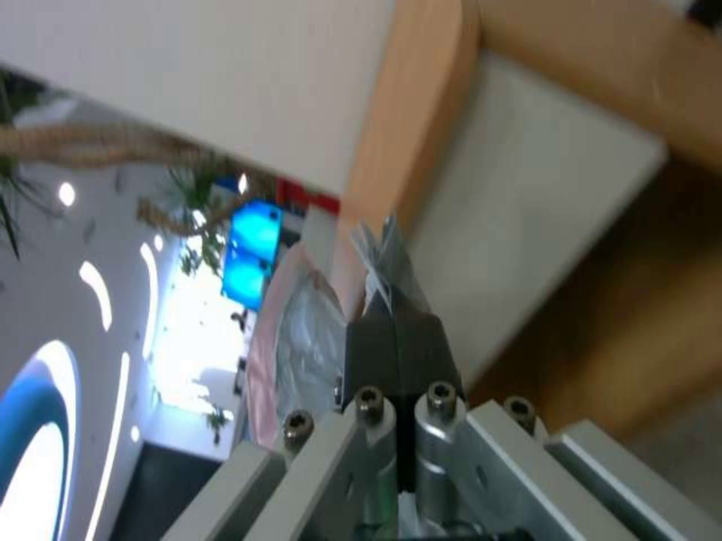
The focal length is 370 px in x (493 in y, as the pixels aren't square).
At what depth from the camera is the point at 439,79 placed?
0.747ft

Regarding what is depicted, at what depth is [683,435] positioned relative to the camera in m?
0.453

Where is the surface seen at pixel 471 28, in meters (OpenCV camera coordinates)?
(0.061, -0.104, 0.209)

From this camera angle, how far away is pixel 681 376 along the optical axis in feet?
1.348

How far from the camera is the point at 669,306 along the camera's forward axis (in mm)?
436

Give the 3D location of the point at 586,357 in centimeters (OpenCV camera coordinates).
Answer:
(32.4, 9.5, 53.4)

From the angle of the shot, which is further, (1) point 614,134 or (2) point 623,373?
(2) point 623,373

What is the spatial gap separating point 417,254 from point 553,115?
133mm

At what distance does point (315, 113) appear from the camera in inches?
25.05

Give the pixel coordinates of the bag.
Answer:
[304,342]

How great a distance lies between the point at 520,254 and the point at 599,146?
0.090 metres

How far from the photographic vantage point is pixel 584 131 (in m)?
0.256

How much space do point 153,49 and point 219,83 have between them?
0.107 m

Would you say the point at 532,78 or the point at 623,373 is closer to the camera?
the point at 532,78

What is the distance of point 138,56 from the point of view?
59.8cm

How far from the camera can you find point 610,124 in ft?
0.829

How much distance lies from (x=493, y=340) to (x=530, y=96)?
0.217 meters

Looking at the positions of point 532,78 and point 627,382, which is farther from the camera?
point 627,382
